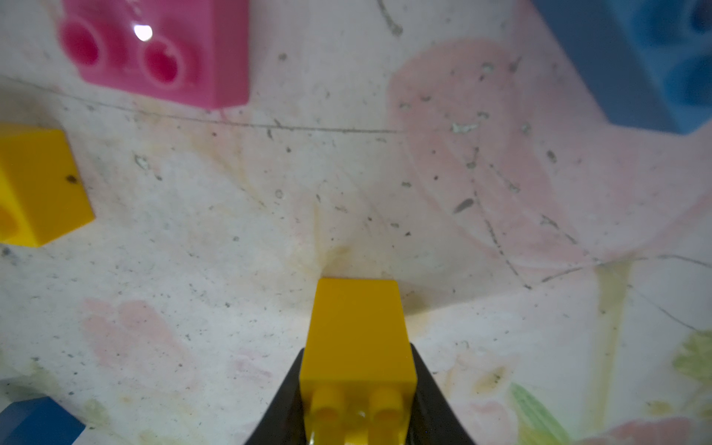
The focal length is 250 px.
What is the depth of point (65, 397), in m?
0.15
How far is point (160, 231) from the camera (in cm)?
9.7
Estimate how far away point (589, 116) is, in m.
0.07
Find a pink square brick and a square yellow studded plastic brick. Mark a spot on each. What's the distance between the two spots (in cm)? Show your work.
Pink square brick: pixel (189, 67), depth: about 5.3 cm
Square yellow studded plastic brick: pixel (357, 376), depth: about 6.7 cm
Gap across the image: about 7.8 cm
Depth gap = 6.7 - 5.3 = 1.4 cm
Total distance = sqrt(gap across the image^2 + depth gap^2) = sqrt(7.8^2 + 1.4^2) = 7.9 cm
